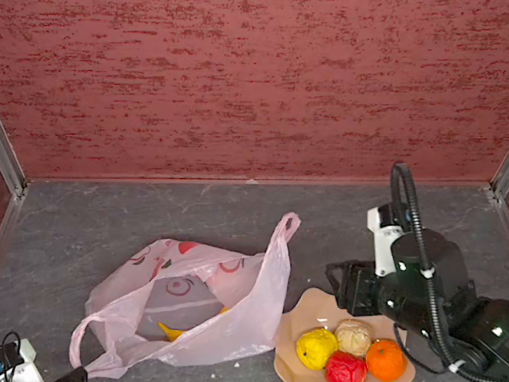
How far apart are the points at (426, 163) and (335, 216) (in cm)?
26.7
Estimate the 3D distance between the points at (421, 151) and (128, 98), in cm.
68.1
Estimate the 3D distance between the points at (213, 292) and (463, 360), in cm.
55.2
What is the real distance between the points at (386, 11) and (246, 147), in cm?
41.6
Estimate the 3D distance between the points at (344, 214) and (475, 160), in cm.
35.3
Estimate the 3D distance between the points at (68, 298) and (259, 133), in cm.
54.6
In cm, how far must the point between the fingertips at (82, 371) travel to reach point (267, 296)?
30.2
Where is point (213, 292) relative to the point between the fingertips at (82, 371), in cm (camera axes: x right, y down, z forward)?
17.4, -7.9, 26.2
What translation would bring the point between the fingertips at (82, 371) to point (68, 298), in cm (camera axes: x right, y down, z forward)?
-12.2, -6.2, 31.1
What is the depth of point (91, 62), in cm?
101.7
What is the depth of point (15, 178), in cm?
123.7
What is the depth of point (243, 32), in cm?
95.9
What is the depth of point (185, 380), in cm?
91.8
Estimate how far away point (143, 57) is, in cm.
100.1
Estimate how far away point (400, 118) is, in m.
1.12
